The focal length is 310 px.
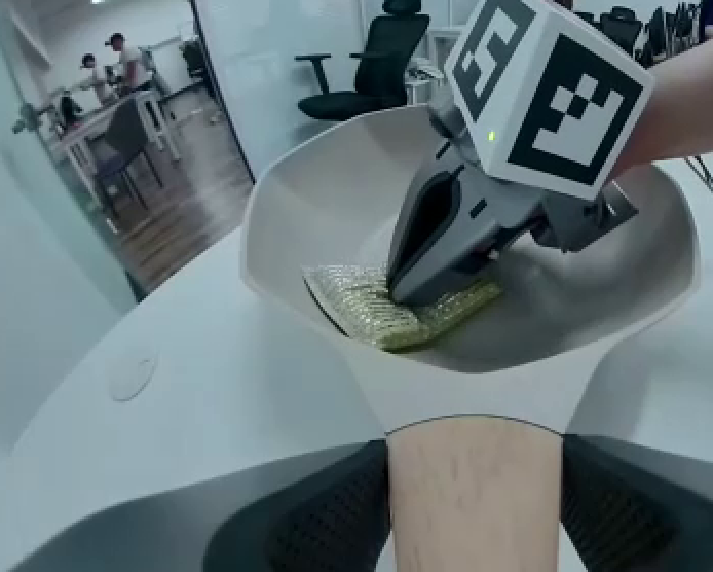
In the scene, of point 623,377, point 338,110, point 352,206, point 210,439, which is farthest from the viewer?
point 338,110

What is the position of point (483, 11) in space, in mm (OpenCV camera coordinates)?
(48, -131, 110)

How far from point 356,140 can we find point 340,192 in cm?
5.6

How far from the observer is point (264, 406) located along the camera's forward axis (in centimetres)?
23.0

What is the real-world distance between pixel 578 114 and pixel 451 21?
3503 millimetres

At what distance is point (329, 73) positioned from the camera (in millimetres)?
2076

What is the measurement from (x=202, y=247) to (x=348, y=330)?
1.979 meters

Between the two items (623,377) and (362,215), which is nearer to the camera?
(623,377)

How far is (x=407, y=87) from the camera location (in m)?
2.050

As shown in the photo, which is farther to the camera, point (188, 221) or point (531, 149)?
point (188, 221)

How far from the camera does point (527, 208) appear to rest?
12.8 cm

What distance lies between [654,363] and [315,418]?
0.819 feet

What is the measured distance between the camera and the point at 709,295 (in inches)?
6.29

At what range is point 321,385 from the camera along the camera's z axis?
0.745 ft

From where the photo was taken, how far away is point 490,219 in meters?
0.145

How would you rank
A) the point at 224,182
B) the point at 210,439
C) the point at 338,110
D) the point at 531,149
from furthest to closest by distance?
the point at 224,182 > the point at 338,110 > the point at 210,439 > the point at 531,149

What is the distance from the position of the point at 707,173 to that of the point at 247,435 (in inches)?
27.26

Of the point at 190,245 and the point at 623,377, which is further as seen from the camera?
the point at 190,245

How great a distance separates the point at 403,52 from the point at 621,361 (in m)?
2.152

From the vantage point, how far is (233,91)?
1.767 metres

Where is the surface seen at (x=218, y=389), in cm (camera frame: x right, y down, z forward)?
(-11.2, 8.0, 25.0)

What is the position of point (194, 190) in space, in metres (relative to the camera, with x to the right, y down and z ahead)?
(-1.363, -0.759, 2.570)

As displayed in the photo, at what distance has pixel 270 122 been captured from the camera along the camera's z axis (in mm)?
2009
